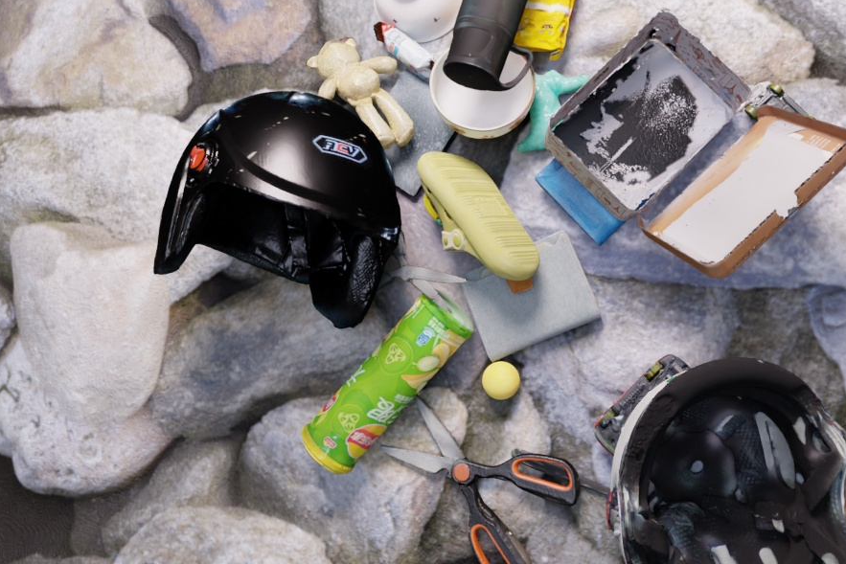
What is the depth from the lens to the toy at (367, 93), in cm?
100.0
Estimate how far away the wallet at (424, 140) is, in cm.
101.3
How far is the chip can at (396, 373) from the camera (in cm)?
95.6
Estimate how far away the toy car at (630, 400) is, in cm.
90.2
